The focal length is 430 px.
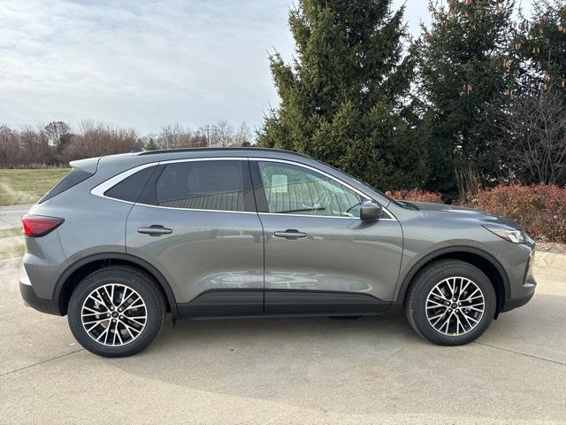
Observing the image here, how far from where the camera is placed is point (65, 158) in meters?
43.2

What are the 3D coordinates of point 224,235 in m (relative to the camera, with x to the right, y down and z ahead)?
(-0.49, 0.20, 3.59)

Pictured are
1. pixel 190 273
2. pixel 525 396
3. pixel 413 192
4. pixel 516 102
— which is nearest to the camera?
pixel 525 396

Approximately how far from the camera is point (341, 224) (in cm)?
366

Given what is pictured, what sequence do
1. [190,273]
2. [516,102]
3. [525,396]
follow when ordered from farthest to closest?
[516,102] → [190,273] → [525,396]

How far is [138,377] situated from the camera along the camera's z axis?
3355mm

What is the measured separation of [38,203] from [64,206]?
0.30m

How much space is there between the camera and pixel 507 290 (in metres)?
3.78

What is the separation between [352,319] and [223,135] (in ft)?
156

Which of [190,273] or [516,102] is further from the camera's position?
[516,102]

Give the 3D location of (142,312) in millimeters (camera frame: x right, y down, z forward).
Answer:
(-1200, 852, 3668)

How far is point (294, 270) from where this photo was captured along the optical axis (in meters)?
3.65

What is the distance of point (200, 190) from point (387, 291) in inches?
73.1

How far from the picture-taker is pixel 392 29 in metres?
9.45

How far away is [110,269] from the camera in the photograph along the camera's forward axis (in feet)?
11.9

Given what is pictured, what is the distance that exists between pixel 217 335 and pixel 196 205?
1.34 m

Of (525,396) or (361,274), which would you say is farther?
(361,274)

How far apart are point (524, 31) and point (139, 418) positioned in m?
13.0

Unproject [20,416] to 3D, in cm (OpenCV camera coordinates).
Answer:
(-174, 136, 285)

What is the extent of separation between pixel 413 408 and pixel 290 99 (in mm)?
7990

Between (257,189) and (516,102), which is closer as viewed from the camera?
(257,189)

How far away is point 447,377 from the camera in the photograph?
324 centimetres

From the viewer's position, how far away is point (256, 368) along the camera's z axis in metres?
3.46
